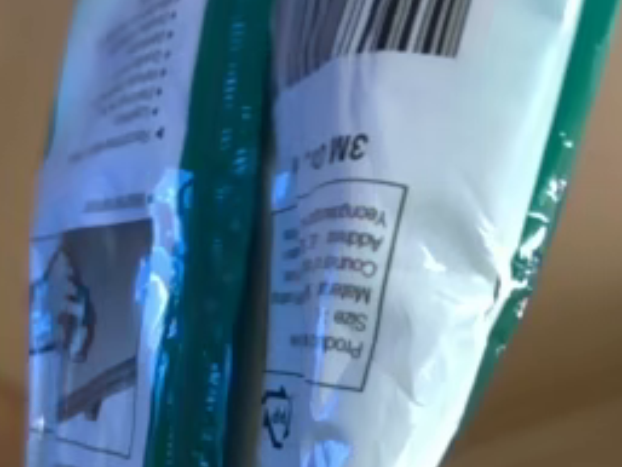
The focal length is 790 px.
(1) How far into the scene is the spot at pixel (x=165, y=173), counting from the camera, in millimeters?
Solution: Approximately 135 millimeters.
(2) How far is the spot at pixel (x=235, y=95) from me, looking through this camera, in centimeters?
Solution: It's about 12.7 centimeters away.
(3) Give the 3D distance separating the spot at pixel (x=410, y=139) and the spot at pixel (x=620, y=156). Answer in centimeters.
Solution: About 33.7 centimeters, straight-line.
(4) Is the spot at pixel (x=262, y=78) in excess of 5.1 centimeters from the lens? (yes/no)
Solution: Yes
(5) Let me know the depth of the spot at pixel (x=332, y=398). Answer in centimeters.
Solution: 7.9 centimeters from the camera.
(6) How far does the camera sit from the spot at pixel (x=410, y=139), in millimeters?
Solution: Somewhere near 85 millimeters.
